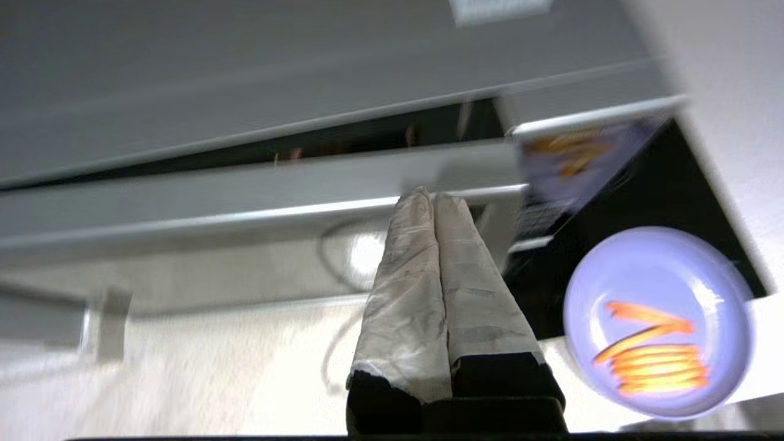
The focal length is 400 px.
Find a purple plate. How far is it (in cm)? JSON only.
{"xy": [652, 267], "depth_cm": 45.8}
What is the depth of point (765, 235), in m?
0.494
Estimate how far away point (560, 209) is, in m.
0.369
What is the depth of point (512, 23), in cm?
26.1
